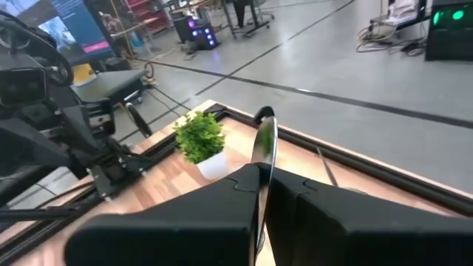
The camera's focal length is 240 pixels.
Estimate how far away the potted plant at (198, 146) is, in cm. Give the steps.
Physical span: about 9.4 cm
Edge pixels: (182, 151), (224, 139)
Span in the image = sqrt((224 - 182)^2 + (151 - 139)^2) = 44 px
Distance from the camera = focal length * physical span / span in the image = 240 * 9.4 / 44 = 51.3 cm
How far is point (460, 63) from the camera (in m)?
2.180
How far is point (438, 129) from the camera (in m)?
1.635
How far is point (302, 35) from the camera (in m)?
4.014
